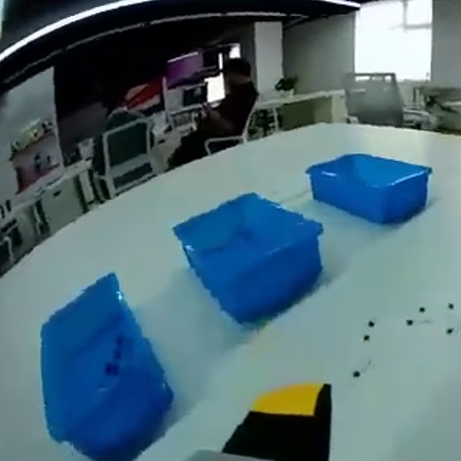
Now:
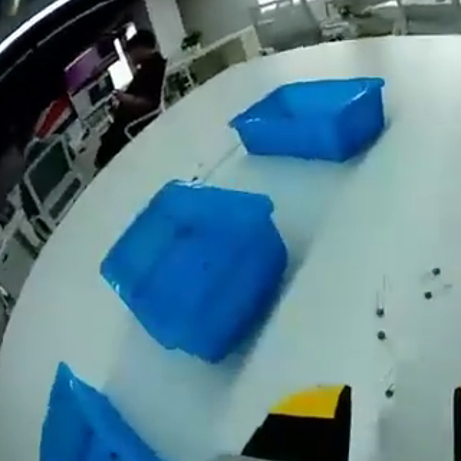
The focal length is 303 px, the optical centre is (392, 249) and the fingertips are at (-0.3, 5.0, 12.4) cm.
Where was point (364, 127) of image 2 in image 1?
[408, 202]
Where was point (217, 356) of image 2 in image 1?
[242, 319]
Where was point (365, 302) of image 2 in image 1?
[363, 317]
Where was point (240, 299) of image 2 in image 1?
[277, 284]
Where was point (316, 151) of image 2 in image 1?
[365, 211]
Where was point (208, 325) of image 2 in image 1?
[249, 289]
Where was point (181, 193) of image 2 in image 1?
[258, 202]
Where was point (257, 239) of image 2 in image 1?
[303, 249]
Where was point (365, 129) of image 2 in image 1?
[408, 205]
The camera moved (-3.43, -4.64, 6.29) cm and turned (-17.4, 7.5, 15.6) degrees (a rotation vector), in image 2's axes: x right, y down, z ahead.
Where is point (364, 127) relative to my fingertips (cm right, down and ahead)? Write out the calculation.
Same point in image 1: (408, 202)
Lens distortion: too large to triangulate
Depth by eye: about 31.1 cm
Right of the camera: about -3.1 cm
Down from the camera: about -13.5 cm
From the fingertips = (right, down, depth) - fingertips = (-3.1, -13.5, 31.1) - (-0.3, 5.0, 12.4) = (-2.8, -18.5, 18.7) cm
If I closed now, would that point be between the fingertips? no
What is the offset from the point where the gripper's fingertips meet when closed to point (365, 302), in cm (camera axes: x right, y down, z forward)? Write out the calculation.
Same point in image 1: (363, 317)
Lens distortion: small
With the camera's turn undone = (363, 317) rotated by (17.4, -7.5, -15.6) degrees = (331, 236)
Parallax in y = 236 - 302 = -66 px
Pixels from centre = 236 - 249 = -13 px
Depth = (focal length * move down - pixels from centre * move ahead) / parallax = (303 * (-4.64) - (-13) * 6.29) / (-66) = (-1405.92 - (-81.77)) / (-66) = -1324.15 / (-66) = 20.1 cm
Right of the camera = (x - centre x) * depth / focal length = (365 - 392) * 20.1 / 303 = -1.8 cm
Down from the camera = (y - centre y) * depth / focal length = (302 - 249) * 20.1 / 303 = 3.5 cm
From the fingertips = (right, down, depth) - fingertips = (-1.8, 3.5, 20.1) - (-0.3, 5.0, 12.4) = (-1.5, -1.5, 7.7) cm
If I closed now, would that point be between the fingertips? no
